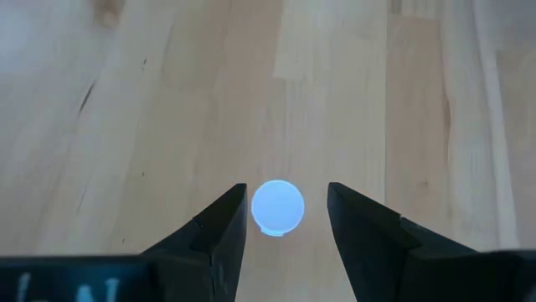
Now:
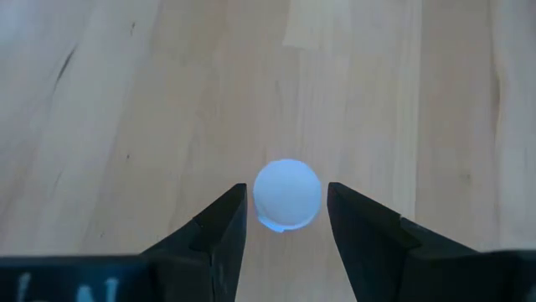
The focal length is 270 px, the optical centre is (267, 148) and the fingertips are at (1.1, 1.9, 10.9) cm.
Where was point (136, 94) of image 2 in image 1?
[148, 121]
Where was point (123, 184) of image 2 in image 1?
[139, 197]
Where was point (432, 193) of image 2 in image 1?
[398, 198]
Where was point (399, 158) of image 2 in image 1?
[371, 170]
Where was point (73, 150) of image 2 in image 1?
[95, 169]
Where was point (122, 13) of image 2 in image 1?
[135, 51]
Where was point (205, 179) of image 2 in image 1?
[208, 192]
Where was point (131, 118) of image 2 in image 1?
[145, 141]
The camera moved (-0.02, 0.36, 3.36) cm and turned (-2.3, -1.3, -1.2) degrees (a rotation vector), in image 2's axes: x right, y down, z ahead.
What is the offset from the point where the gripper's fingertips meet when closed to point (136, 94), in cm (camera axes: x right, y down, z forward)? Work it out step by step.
In image 1: (148, 121)
Lens distortion: small, but there's too little parallax to triangulate reliably
Depth by eye ≈ 17.9 cm
Right of the camera = (x − centre x) × depth / focal length = (136 − 267) × 17.9 / 270 = -8.7 cm
Down from the camera = (y − centre y) × depth / focal length = (94 − 148) × 17.9 / 270 = -3.6 cm
Offset = (right, down, depth) − fingertips = (-8.7, -3.6, 17.9) − (1.1, 1.9, 10.9) = (-9.8, -5.5, 7.0) cm
Between the fingers? no
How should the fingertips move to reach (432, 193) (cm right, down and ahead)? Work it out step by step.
In image 1: (398, 198)
Lens distortion: small
With the camera's turn undone = (398, 198) rotated by (2.3, 1.3, 1.2) degrees = (404, 190)
Disparity in x = 404 − 432 = -28 px
Pixels from centre = 404 − 267 = 137 px
Depth = (focal length × move right − pixels from centre × move ahead) / disparity = (270 × (-0.02) − 137 × 3.36) / (-28) = (-5.4 − 460.32) / (-28) = -465.72 / (-28) = 16.6 cm
Right of the camera ≈ 10.3 cm
Down from the camera ≈ 2.8 cm
Offset = (right, down, depth) − fingertips = (10.3, 2.8, 16.6) − (1.1, 1.9, 10.9) = (9.2, 0.9, 5.7) cm
Between the fingers? no
